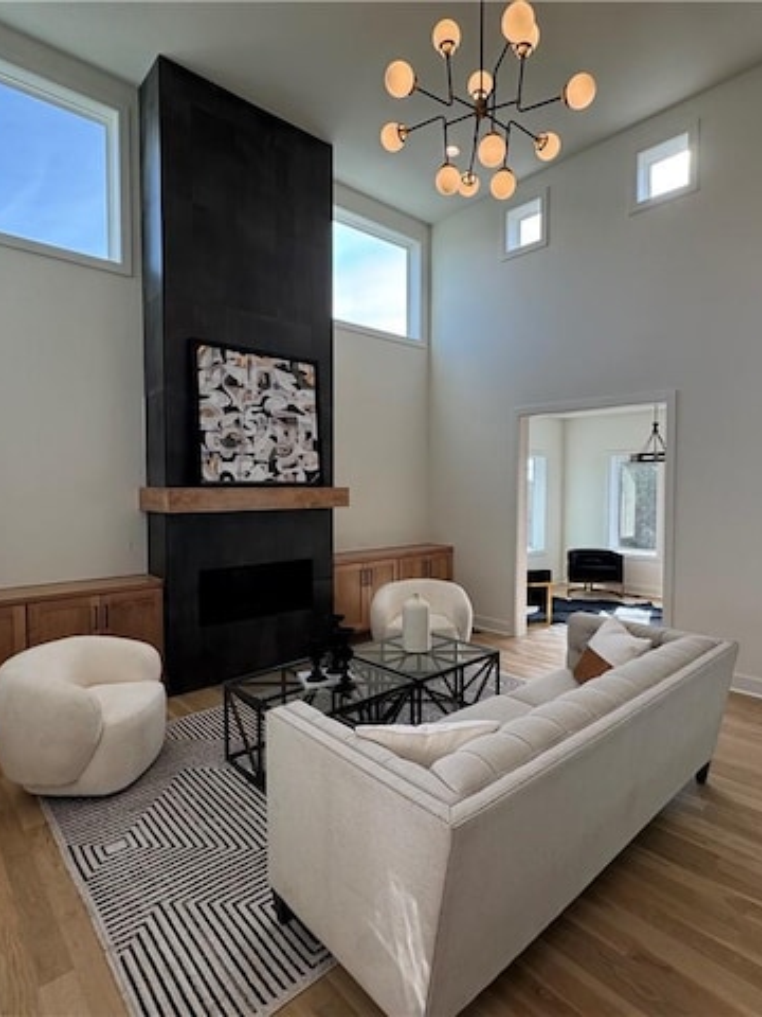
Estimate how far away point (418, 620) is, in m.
3.59
